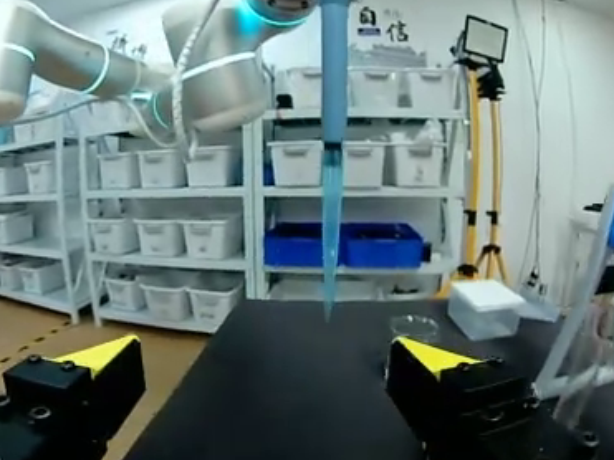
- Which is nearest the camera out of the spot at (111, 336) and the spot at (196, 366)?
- That's the spot at (196, 366).
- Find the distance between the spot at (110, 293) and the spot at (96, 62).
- Around 2.06m, point to point.
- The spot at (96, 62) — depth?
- Depth: 0.49m.
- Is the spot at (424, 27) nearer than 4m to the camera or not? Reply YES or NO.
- YES
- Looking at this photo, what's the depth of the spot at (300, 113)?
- I'd estimate 1.76m.
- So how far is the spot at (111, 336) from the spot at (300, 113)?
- ~1.84m
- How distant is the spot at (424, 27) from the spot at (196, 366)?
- About 2.57m apart.
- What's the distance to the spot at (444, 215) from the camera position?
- It's about 2.22m away.
